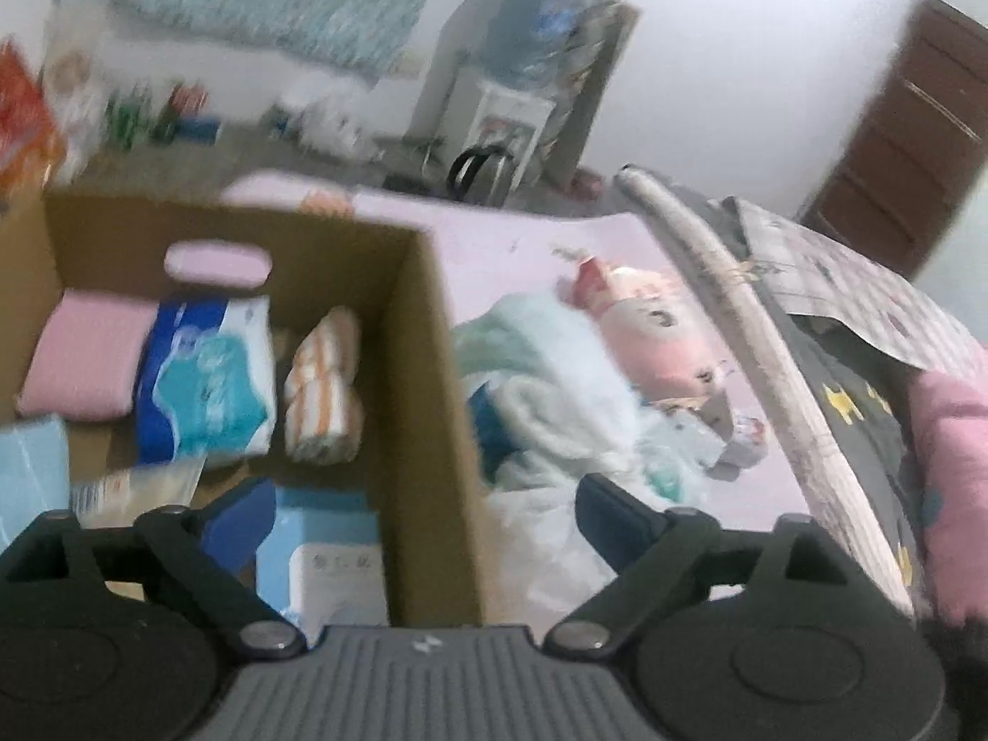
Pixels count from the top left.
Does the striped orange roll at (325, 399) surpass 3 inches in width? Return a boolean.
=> False
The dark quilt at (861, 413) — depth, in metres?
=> From the viewpoint of this photo, the dark quilt at (861, 413) is 0.550 metres away.
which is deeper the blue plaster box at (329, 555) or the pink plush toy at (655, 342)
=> Ranking the blue plaster box at (329, 555) and the pink plush toy at (655, 342) by depth, the farther comes out as the pink plush toy.
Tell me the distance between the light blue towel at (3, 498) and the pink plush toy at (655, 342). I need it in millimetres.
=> distance from the light blue towel at (3, 498) to the pink plush toy at (655, 342) is roughly 445 millimetres
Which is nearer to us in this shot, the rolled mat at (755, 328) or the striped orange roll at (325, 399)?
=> In the comparison between the rolled mat at (755, 328) and the striped orange roll at (325, 399), the closer to the camera is the striped orange roll.
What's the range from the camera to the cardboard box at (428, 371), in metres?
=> Measured from the camera, the cardboard box at (428, 371) is 0.288 metres away.
